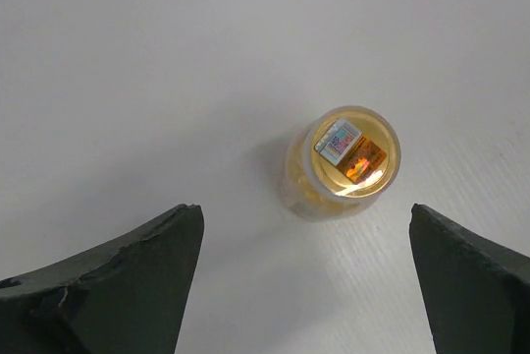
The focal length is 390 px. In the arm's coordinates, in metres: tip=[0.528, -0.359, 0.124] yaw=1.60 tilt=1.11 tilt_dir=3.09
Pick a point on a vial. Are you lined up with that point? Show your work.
Vial: at (344, 160)
Where the gripper would land if lowered straight down: (281, 227)
Error right in the picture ~ 0.015 m
Error up in the picture ~ 0.021 m
Picture right, in the arm's axes = (cos(yaw), sin(yaw)) = (cos(1.60), sin(1.60)) = (-0.029, 1.000)
Picture up, in the arm's axes = (-sin(yaw), cos(yaw)) = (-1.000, -0.029)
Move = error right * picture right + error up * picture up = 0.015 * (-0.029, 1.000) + 0.021 * (-1.000, -0.029) = (-0.021, 0.014) m
Goal = tip + move = (0.528, -0.359) + (-0.021, 0.014) = (0.507, -0.345) m
Distance to move = sqrt((-0.021)**2 + 0.014**2) = 0.025 m
Lined up (within 0.02 m)? 0.025 >= 0.02, so no
